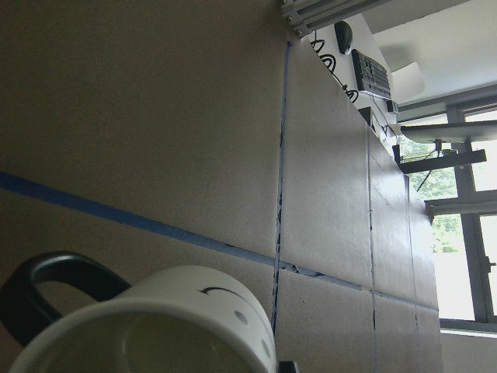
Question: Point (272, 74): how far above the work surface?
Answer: ~0 mm

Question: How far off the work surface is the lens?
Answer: ~237 mm

